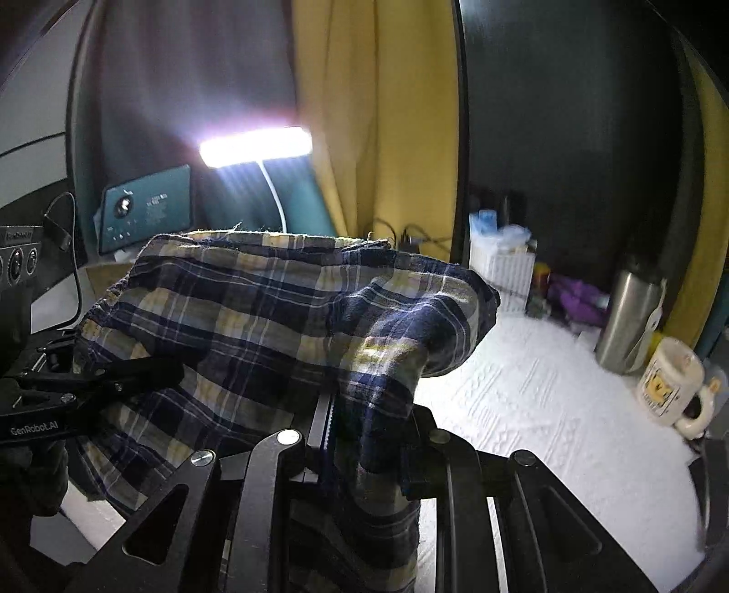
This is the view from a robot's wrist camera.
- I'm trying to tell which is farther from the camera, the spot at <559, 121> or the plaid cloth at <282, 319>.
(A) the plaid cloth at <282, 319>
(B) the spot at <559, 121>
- B
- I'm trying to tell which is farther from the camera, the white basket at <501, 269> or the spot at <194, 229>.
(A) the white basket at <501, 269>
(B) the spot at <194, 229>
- B
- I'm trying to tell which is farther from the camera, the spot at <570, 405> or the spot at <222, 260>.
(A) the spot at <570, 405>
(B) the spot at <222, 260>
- A
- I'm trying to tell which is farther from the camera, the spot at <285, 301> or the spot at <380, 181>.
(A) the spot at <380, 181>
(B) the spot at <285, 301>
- A
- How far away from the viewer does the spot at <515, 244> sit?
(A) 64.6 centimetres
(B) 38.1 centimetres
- B
